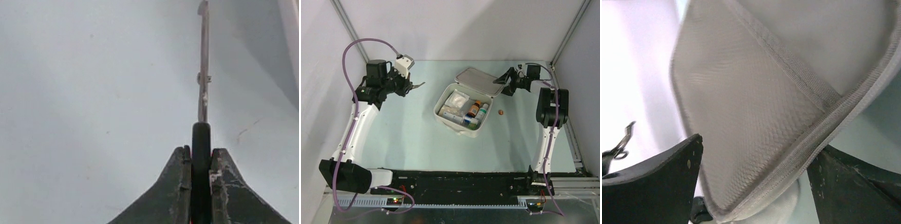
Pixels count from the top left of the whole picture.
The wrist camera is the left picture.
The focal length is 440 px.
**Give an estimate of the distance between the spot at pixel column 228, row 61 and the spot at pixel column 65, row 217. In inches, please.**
8.6

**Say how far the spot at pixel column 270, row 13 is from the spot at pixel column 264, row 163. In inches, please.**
5.8

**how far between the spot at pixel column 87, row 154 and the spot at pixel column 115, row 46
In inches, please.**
4.4

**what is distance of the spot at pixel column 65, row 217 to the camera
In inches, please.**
17.5

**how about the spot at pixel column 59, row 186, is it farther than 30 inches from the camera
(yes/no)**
no

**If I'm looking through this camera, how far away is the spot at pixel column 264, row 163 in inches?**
15.9

